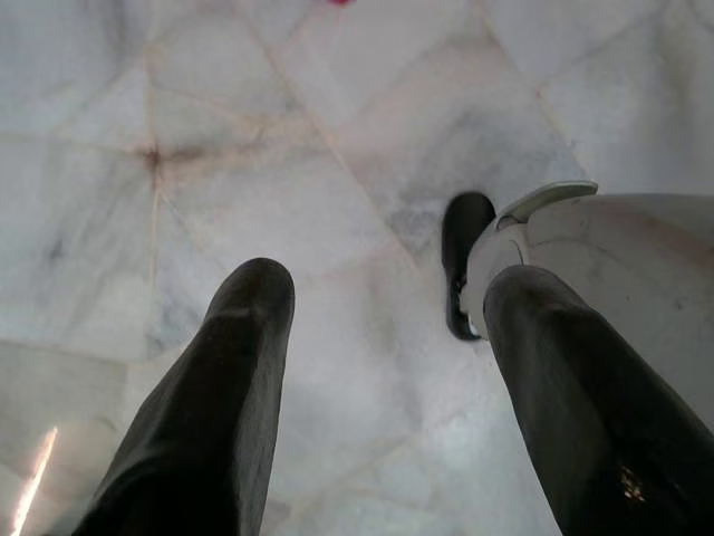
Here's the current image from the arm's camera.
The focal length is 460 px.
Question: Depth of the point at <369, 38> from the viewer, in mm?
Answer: about 598 mm

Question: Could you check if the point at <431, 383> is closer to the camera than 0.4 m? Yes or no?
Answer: no

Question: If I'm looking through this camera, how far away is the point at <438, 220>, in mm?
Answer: about 617 mm

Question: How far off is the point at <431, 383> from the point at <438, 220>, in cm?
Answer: about 22.8 cm

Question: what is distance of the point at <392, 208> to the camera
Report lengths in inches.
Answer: about 24.5 in

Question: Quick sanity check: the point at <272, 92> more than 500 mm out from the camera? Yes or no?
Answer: yes

